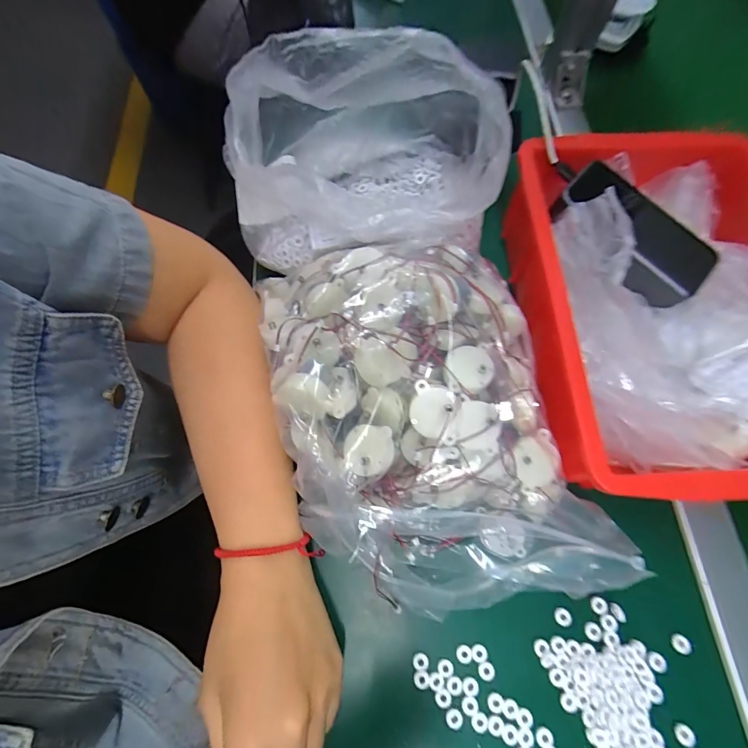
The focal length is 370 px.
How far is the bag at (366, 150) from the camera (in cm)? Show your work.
Opposite edges: (223, 146), (511, 146)
Physical size ~ 21.7 cm
Size in pixels = 511 - 223 = 288 px
Distance from the camera = focal length * physical size / size in pixels = 370 * 21.7 / 288 = 27.9 cm
